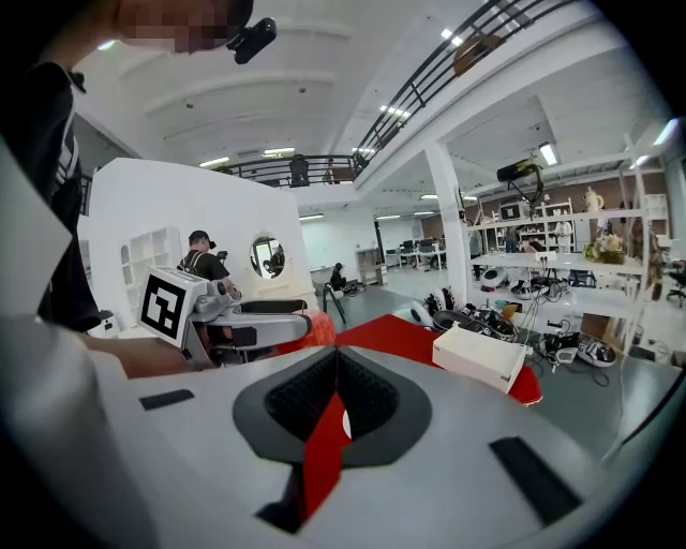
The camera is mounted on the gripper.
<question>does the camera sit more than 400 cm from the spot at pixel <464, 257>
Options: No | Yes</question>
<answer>No</answer>
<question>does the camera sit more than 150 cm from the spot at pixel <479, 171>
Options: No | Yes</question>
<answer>Yes</answer>
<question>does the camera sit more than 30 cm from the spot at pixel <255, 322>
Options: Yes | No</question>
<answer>No</answer>
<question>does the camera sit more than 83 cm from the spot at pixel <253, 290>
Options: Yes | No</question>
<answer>Yes</answer>
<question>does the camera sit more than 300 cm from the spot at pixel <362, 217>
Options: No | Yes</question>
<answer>Yes</answer>
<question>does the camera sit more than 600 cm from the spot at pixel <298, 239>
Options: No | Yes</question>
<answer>No</answer>
